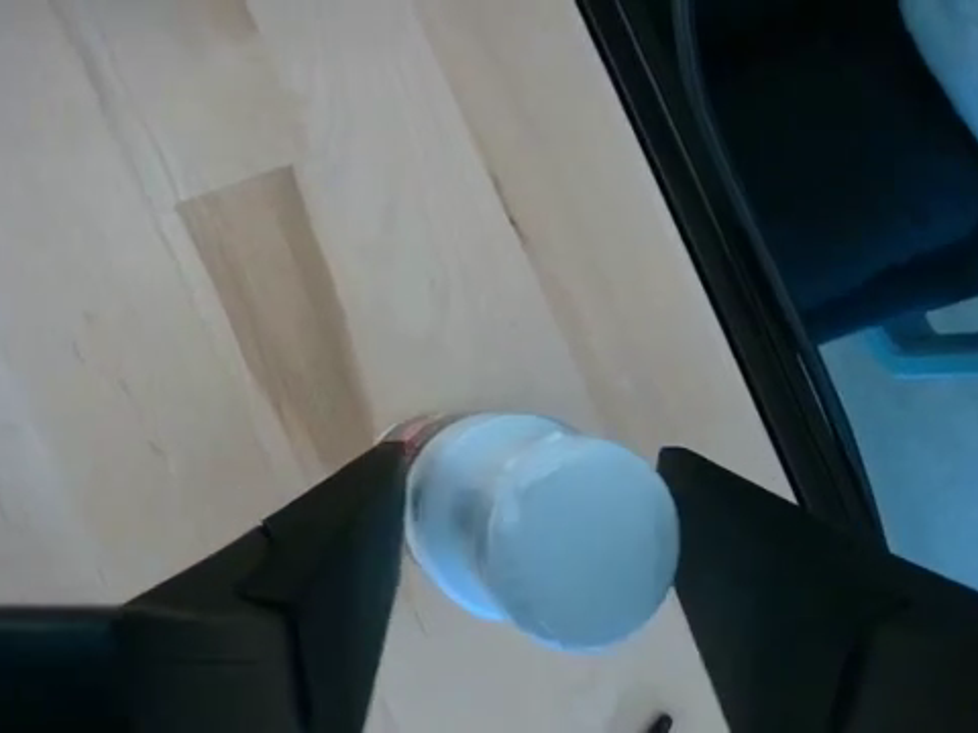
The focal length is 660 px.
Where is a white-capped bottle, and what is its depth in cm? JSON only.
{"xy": [542, 528], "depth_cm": 8.2}
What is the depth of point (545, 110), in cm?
19.7
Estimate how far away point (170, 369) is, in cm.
16.2
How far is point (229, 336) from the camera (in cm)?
16.7
